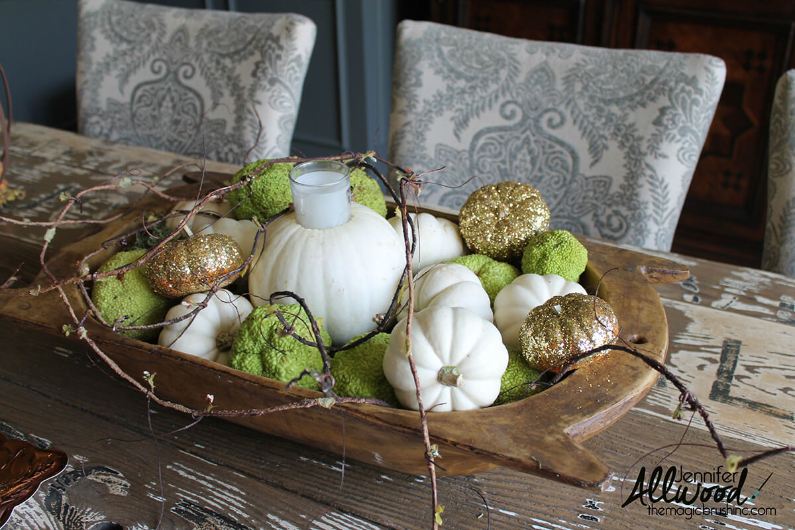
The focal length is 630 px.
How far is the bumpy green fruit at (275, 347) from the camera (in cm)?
53.3
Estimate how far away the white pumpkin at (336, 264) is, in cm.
59.8
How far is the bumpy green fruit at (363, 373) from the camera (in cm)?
53.2
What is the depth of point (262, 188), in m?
0.694
